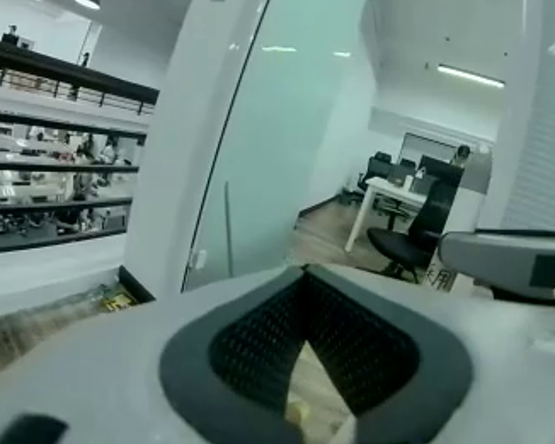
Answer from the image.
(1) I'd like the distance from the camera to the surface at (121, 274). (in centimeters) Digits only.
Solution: 126.8
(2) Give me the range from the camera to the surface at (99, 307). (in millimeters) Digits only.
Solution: 1129
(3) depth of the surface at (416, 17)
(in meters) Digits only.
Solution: 2.804
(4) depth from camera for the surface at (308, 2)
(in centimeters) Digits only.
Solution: 90.2
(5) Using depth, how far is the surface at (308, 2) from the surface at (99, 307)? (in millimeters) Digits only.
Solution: 1759
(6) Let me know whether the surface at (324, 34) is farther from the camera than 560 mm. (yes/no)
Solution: Yes.
